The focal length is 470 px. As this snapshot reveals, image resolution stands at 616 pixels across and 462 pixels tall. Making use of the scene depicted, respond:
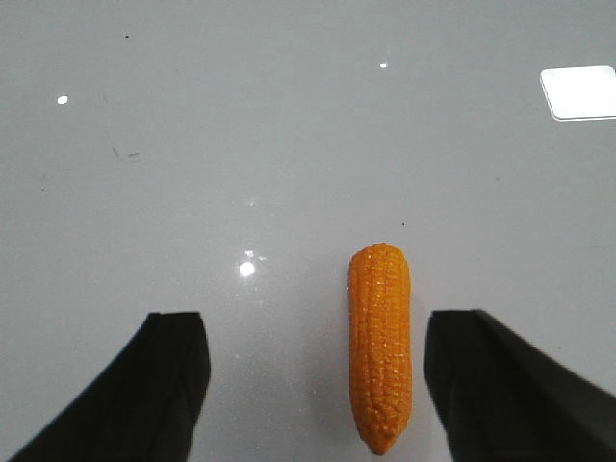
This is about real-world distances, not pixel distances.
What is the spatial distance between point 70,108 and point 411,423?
48.1 cm

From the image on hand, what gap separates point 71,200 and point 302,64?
0.927ft

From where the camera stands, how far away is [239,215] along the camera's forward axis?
42.2 centimetres

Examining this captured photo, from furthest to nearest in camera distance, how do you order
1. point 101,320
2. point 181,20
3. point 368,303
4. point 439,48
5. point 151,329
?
point 181,20 → point 439,48 → point 101,320 → point 368,303 → point 151,329

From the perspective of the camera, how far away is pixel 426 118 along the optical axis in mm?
465

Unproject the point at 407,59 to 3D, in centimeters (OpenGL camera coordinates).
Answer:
(11.3, 17.6, -52.3)

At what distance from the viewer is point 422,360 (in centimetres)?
32.8

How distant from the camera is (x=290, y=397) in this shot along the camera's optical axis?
325 millimetres

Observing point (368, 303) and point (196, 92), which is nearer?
point (368, 303)

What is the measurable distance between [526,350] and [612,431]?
0.022m

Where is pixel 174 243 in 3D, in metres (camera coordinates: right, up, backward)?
(-0.113, -0.021, -0.412)

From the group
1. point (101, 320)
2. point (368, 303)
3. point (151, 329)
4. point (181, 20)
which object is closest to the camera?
point (151, 329)

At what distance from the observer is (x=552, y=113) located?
452 millimetres

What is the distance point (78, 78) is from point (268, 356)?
1.407 ft

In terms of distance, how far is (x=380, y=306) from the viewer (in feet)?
1.007

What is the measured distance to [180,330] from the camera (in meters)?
0.101

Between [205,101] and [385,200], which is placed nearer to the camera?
[385,200]

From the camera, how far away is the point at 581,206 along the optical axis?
0.387m

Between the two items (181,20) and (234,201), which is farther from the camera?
(181,20)

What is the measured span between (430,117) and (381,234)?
14.6 cm

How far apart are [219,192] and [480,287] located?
23.9 cm

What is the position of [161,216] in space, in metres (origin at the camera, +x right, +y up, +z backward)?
(-0.130, 0.003, -0.432)

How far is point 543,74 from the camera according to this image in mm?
481
